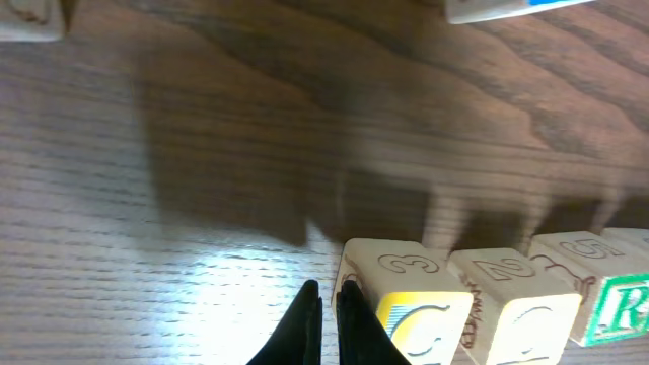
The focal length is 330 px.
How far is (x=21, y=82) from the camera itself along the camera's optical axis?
0.077 m

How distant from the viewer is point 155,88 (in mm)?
84

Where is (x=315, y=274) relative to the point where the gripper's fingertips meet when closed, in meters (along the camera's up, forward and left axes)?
(0.002, 0.018, 0.003)

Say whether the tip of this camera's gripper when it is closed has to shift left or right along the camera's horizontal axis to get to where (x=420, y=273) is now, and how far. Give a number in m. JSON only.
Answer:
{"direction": "right", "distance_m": 0.029}

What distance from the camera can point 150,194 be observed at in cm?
9.2

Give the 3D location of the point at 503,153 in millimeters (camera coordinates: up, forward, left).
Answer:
(10, 117, -63)

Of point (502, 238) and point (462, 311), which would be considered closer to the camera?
point (462, 311)

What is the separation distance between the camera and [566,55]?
4.35 inches

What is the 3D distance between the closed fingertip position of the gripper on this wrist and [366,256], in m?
0.019

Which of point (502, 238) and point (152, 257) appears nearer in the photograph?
point (152, 257)

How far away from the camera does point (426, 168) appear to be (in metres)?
0.111

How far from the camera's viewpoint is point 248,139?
9.4cm

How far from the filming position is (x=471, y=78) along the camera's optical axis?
105mm

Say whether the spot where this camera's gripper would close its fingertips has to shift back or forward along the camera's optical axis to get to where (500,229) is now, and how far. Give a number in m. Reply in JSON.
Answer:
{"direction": "forward", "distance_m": 0.032}

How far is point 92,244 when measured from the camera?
0.303 ft

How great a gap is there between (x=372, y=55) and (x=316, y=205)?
0.048 m

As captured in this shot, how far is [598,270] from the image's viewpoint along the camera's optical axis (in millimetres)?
108

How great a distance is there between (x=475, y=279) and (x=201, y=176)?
0.302ft

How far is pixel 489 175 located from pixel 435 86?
0.131 ft

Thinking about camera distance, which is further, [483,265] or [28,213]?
[483,265]

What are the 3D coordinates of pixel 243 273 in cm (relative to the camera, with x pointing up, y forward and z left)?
(-2.9, 10.7, 2.7)

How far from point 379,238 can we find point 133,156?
0.262 feet

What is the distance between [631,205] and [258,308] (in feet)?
0.530

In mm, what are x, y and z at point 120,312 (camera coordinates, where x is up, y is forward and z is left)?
(-40, 100, 64)

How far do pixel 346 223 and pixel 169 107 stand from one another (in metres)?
0.063
